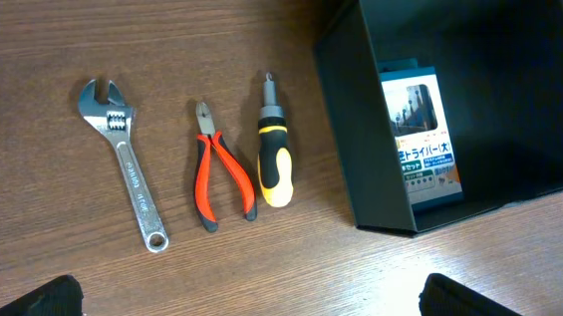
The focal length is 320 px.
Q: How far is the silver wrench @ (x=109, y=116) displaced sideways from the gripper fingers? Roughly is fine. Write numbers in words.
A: left twelve centimetres
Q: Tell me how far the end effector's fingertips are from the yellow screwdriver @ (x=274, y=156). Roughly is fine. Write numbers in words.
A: eighteen centimetres
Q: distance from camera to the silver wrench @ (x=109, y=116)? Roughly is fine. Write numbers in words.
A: twenty-six centimetres
